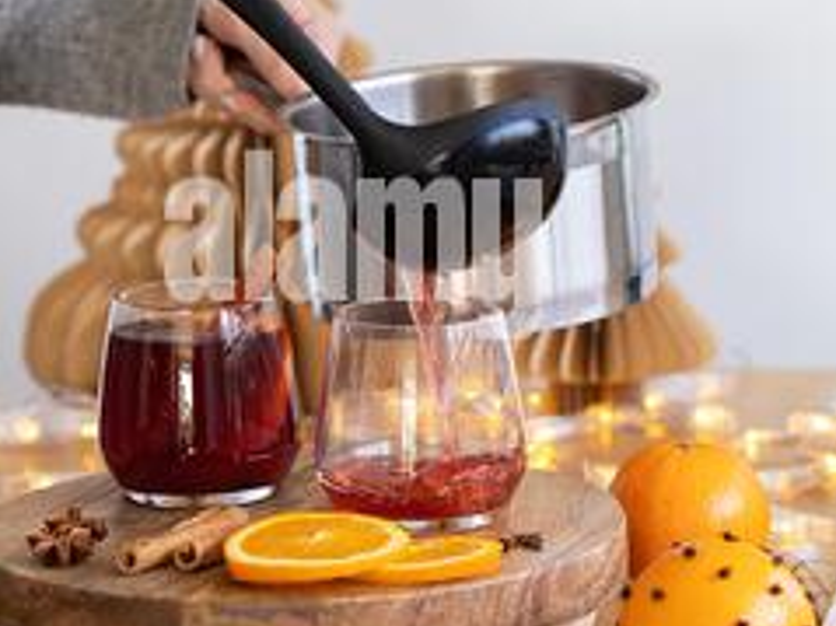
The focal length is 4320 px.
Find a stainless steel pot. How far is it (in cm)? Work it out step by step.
Location: (585, 211)
Endpoints: (285, 110), (652, 215)
Apparent size = sqrt((652 - 285)^2 + (215 - 110)^2) = 382 px
True size ≈ 16.7 cm
Distance = focal length * true size / apparent size = 4320 * 16.7 / 382 = 188.9 cm
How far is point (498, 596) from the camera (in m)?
1.655
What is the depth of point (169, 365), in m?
1.757
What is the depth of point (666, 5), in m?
2.772
